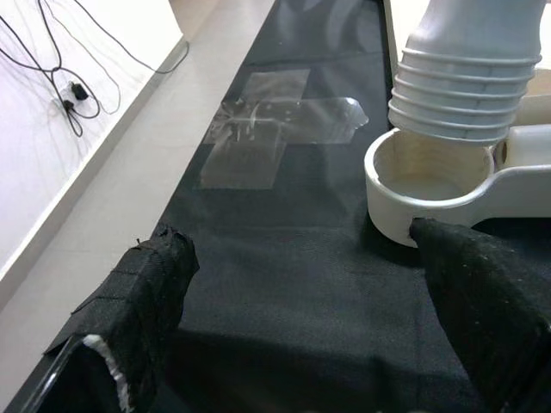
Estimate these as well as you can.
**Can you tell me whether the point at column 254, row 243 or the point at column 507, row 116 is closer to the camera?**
the point at column 507, row 116

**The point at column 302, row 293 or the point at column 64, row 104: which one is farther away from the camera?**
the point at column 64, row 104

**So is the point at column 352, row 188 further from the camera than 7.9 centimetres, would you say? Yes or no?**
yes

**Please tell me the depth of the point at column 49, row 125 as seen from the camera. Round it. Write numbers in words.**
one hundred thirty-four centimetres

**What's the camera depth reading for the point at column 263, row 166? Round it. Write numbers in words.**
twenty-one centimetres

